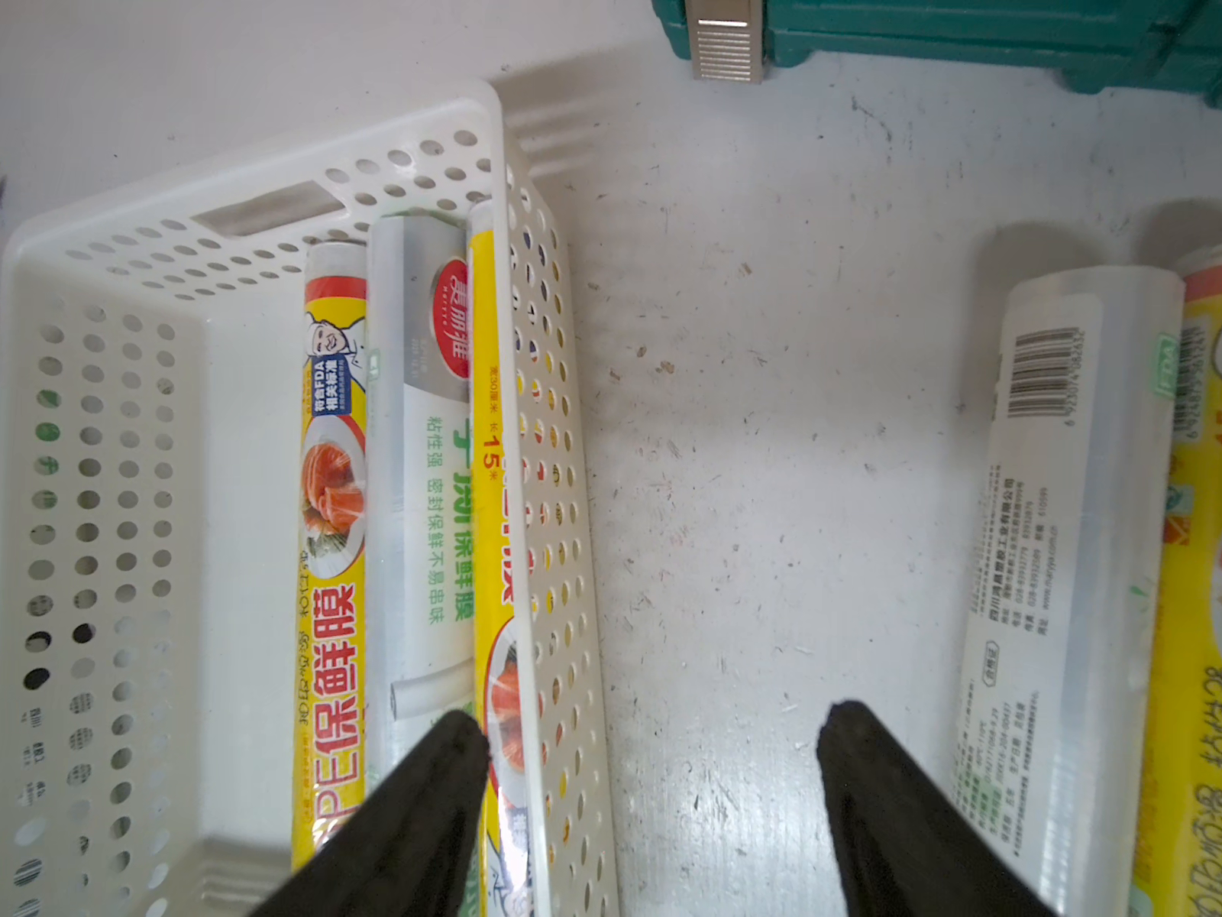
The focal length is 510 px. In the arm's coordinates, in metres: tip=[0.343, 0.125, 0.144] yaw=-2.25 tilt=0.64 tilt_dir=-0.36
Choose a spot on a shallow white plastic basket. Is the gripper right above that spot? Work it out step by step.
Shallow white plastic basket: pixel (140, 575)
Where the gripper would land: (712, 621)
Offset right in the image ≈ -0.292 m
Offset up in the image ≈ 0.013 m
Image right, in the arm's axes = (cos(yaw), sin(yaw)) = (cos(-2.25), sin(-2.25)) = (-0.628, -0.778)
Image up, in the arm's axes = (-sin(yaw), cos(yaw)) = (0.778, -0.628)
Move = offset right × image right + offset up × image up = -0.292 × (-0.628, -0.778) + 0.013 × (0.778, -0.628) = (0.193, 0.219) m
Target = tip + move = (0.343, 0.125) + (0.193, 0.219) = (0.536, 0.344) m
Distance to move = √(0.193² + 0.219²) = 0.292 m
Lined up (within 0.02 m)? 0.292 ≥ 0.02, so no
